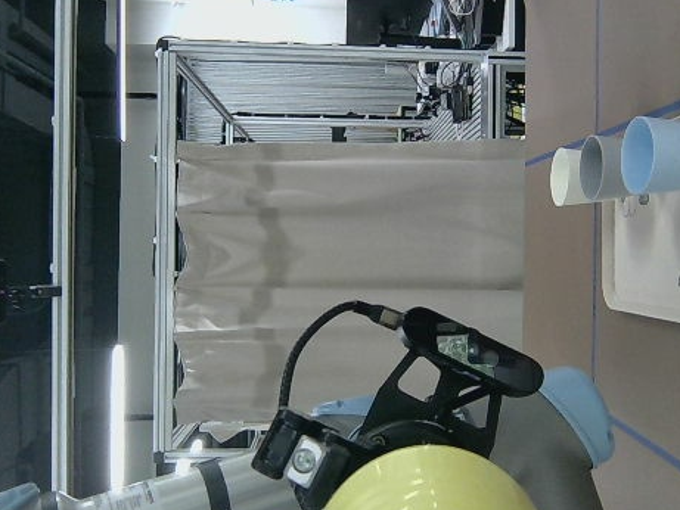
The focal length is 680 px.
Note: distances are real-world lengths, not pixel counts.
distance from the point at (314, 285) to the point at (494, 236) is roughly 0.55 m
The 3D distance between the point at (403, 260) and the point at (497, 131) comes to 0.48 m.
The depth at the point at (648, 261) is 0.81 m.
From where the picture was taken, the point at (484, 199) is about 1.96 m away.
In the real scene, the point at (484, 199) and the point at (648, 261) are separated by 1.17 m, point to point.
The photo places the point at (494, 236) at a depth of 1.97 m.
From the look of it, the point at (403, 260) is 1.98 m from the camera.
